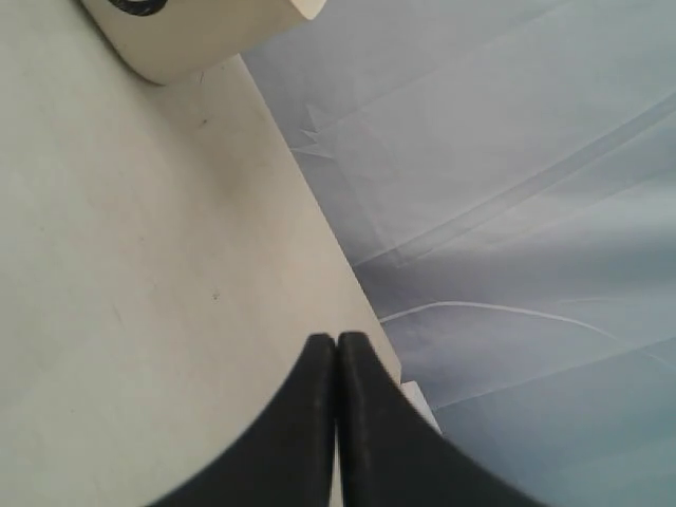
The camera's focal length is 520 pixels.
The distance from the camera to the surface at (656, 108) is 26.7in.
The estimated depth of the surface at (305, 227) from the camera is 25.1in.
The camera sees the surface at (562, 427) at a depth of 35.1in.
The depth at the surface at (66, 105) is 13.6in.
Of the surface at (223, 269) and the surface at (417, 457), the lower depth value goes to the surface at (417, 457).
The depth of the surface at (602, 310) is 31.3in.
